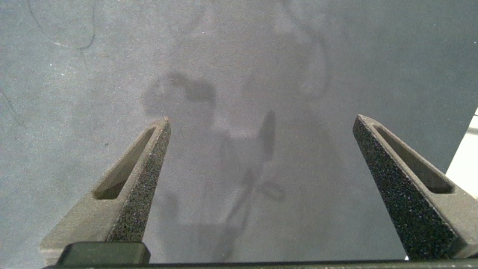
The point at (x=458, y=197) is 183 mm above the table.
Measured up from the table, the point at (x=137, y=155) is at 137 mm.
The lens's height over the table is 235 mm.
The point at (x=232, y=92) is 0 mm above the table.
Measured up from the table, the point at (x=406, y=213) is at 174 mm.
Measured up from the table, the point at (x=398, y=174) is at 168 mm.
